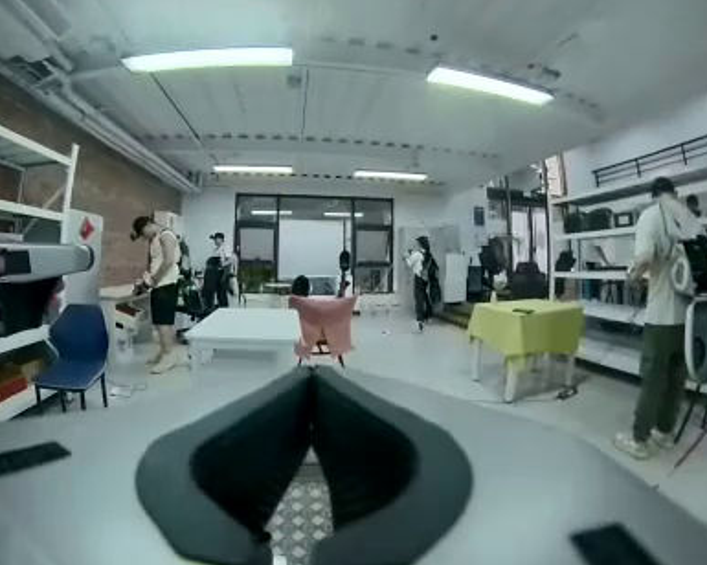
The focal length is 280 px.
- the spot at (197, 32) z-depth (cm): 132.2
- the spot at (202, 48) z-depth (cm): 115.5
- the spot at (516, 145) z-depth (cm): 360.8
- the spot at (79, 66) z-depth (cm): 116.1
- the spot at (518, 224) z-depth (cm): 546.7
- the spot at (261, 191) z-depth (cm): 433.8
